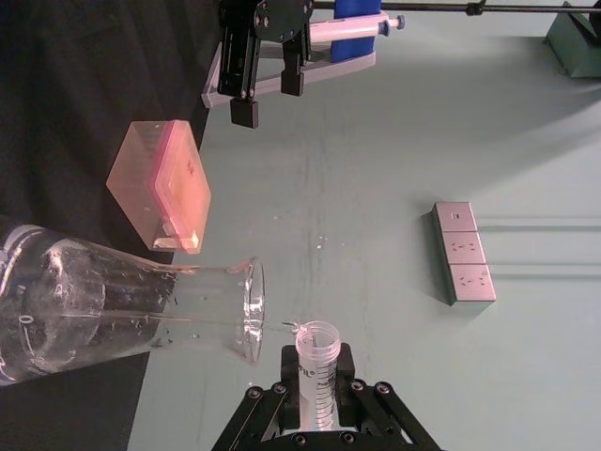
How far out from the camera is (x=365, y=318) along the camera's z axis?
2.559ft

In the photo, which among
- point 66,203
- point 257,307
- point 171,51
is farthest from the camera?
point 171,51

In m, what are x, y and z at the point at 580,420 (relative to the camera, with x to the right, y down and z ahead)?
(0.517, 0.357, 0.675)

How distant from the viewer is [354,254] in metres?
0.861

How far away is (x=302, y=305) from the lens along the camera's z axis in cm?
79.7

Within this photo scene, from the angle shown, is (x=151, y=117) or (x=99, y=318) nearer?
(x=99, y=318)

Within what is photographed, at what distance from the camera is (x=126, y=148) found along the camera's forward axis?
1.079 feet

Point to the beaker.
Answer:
(123, 311)

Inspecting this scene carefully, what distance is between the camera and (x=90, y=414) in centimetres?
30.5

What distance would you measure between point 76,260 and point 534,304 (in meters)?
0.899

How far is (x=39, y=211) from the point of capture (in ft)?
0.782

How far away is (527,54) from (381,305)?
1.093 metres

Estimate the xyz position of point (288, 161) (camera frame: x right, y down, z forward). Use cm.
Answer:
(-2.8, -17.7, 100.8)

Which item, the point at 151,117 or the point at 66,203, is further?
the point at 151,117

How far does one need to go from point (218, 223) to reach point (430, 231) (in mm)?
516

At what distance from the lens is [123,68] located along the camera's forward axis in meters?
0.333

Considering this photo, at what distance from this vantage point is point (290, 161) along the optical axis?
1.008m

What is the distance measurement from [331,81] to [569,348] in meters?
0.952

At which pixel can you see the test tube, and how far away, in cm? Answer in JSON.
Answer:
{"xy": [318, 361], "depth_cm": 14.3}
